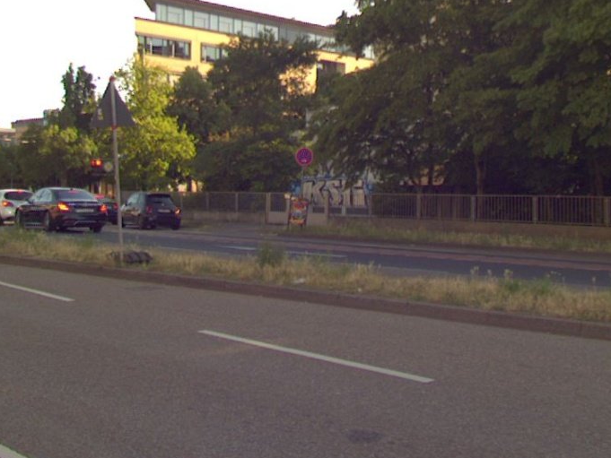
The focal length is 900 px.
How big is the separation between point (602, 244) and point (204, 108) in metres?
40.5

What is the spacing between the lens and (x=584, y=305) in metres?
9.06

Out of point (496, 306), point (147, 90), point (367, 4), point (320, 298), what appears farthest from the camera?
point (147, 90)

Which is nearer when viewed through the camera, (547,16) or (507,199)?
(547,16)

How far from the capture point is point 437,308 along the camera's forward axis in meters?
9.64

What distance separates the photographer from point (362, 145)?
105ft

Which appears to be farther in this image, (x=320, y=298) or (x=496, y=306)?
(x=320, y=298)

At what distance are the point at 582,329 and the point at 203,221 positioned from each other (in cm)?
3465

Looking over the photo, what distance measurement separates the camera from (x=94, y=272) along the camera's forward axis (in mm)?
13898

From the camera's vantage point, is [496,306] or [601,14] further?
[601,14]

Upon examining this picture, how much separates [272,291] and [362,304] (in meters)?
1.46

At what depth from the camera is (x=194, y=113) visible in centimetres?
6075

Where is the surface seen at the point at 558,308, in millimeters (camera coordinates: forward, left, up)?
(9102, -2514, -765)

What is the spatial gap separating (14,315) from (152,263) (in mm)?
4135

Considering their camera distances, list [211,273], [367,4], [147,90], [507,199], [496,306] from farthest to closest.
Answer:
[147,90] → [507,199] → [367,4] → [211,273] → [496,306]

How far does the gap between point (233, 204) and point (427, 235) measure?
14.9 metres

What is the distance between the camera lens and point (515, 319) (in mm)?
9071

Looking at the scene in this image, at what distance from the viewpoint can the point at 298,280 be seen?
38.5 feet

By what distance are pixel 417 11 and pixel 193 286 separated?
22.2 meters

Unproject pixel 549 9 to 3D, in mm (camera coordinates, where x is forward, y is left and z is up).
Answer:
(27489, -7474, 6591)

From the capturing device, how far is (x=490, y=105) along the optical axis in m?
24.3

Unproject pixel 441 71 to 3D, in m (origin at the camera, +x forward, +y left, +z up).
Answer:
(29.57, -4.49, 5.10)

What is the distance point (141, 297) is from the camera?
11584 mm
